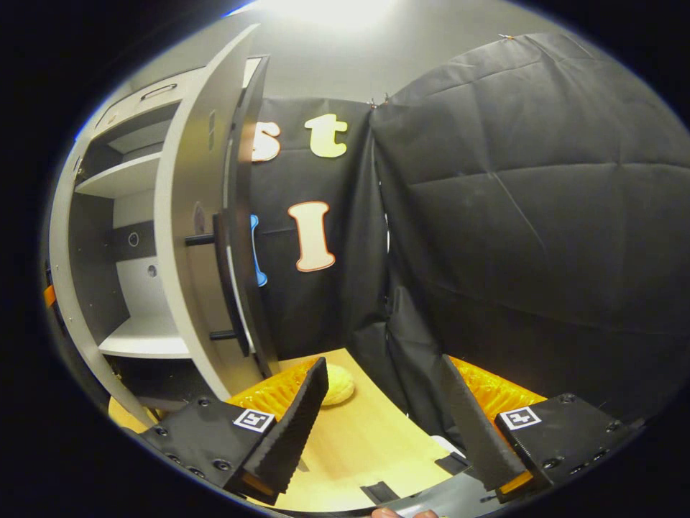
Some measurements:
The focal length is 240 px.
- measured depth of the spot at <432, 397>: 823mm
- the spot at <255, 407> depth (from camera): 78mm
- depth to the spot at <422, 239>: 758mm
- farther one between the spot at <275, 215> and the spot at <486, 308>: The spot at <275, 215>
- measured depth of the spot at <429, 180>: 648mm
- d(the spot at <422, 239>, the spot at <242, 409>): 769mm
